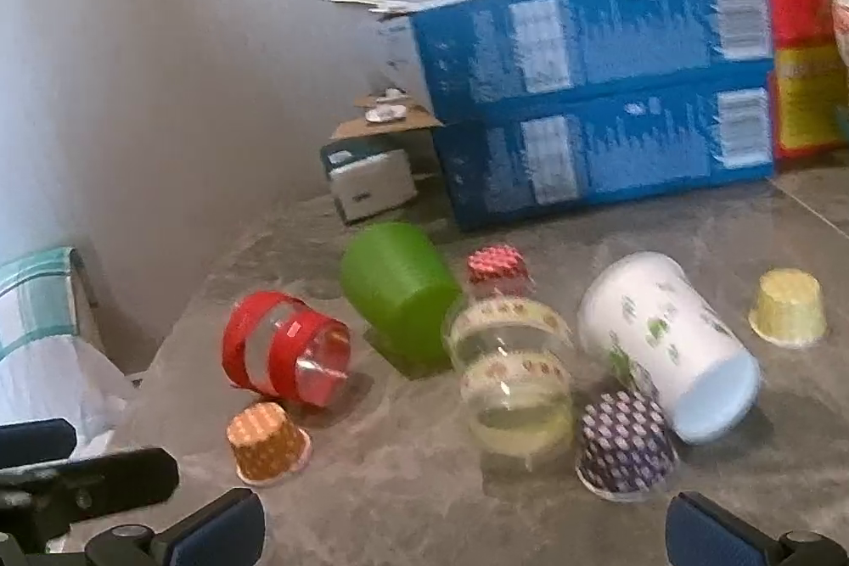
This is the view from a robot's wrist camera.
If a scanner moves across this frame left to right, which of the green cup near (396, 279) or the white paper cup near (641, 317) gets scanned earlier?
A. the white paper cup
B. the green cup
Answer:
B
Suppose the white paper cup near (641, 317) is rotated so it points at the green cup near (396, 279). Does it then point right or left in the camera's view?
A. right
B. left
Answer:
B
